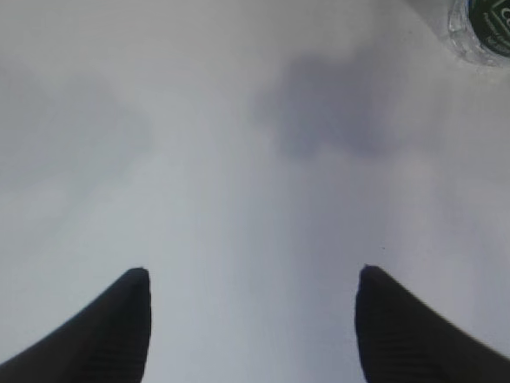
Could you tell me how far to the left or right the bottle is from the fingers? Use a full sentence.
Centering the tool tip on the bottle calls for a sideways translation of 5.3 inches right.
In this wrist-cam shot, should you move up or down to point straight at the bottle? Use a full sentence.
Seen from the hand camera, aiming at the bottle calls for a shift up.
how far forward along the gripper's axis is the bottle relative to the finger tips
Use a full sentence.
The fingertips would draw level with the bottle after a forward move of 6.6 inches.
